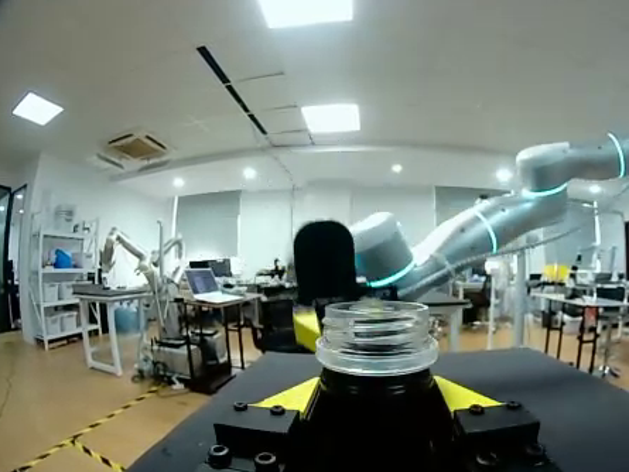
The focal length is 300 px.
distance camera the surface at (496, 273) 323 centimetres from the camera.
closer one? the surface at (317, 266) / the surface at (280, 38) I'd say the surface at (317, 266).
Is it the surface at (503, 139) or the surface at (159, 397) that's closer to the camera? I'd say the surface at (159, 397).
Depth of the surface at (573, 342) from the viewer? 247 centimetres or so.
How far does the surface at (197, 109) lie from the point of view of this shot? Around 286 centimetres.
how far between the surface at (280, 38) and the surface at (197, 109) 142 centimetres or so.
